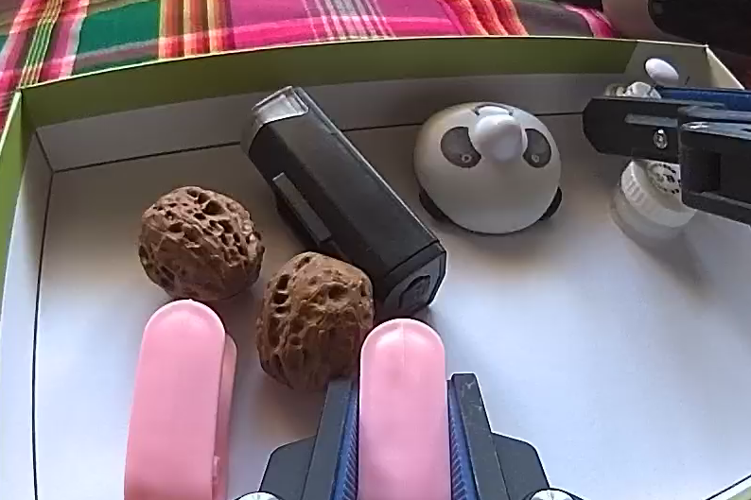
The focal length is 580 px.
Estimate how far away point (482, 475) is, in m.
0.087
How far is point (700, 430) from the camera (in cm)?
13.9
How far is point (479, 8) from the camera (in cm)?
25.1
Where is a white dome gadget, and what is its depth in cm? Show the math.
Pixel: (485, 160)
Edge pixels: (415, 168), (560, 168)
Size in the image = 560 − 415 = 145 px
Actual size ≈ 4.3 cm
Depth = focal length × actual size ÷ size in the image = 580 × 4.3 ÷ 145 = 17.2 cm
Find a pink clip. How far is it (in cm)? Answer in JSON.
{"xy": [186, 364], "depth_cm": 10.7}
